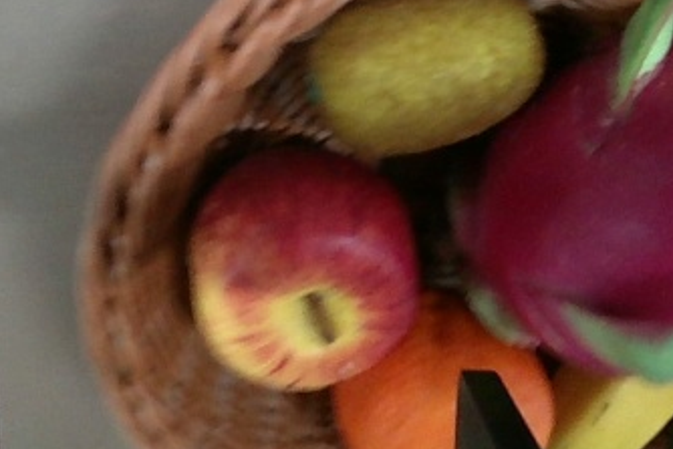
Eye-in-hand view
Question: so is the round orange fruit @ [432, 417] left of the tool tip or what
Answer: no

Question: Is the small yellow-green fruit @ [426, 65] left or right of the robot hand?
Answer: Looks like right.

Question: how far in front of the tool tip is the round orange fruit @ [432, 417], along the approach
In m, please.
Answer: 0.075 metres more.

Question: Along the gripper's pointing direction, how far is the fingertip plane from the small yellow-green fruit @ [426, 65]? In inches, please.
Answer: 1.9 inches ahead.

